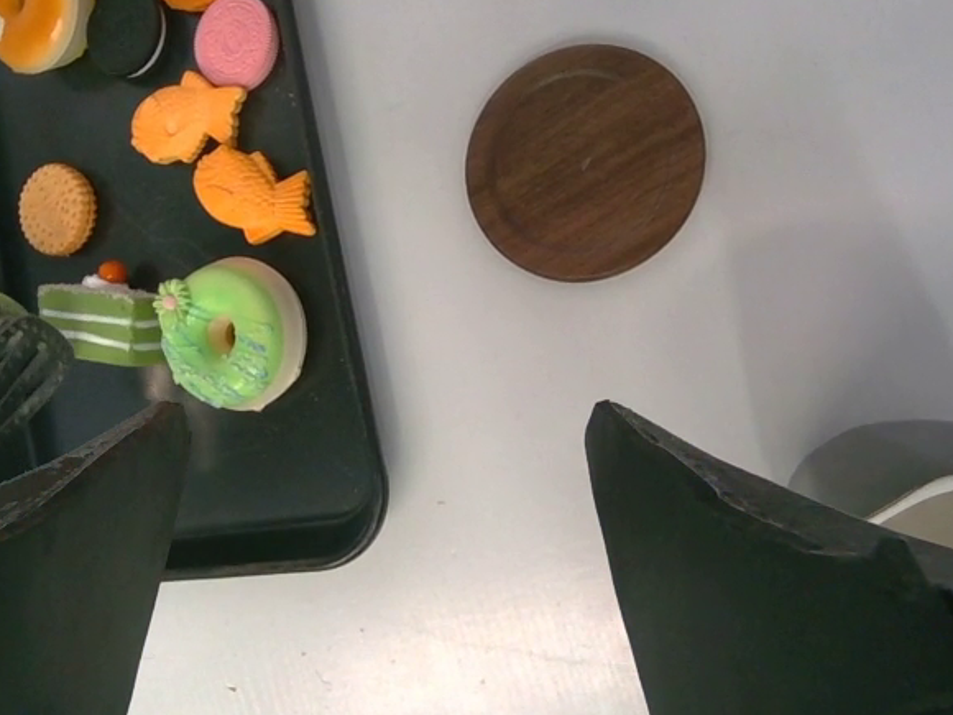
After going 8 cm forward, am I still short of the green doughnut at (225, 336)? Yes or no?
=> Yes.
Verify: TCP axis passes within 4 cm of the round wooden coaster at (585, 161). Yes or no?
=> No.
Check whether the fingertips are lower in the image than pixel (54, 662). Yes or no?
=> No.
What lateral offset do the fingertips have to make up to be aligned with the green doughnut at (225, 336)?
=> 7.3 cm left.
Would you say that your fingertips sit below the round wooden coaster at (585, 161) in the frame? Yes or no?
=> Yes.
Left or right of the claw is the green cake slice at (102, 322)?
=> Left.
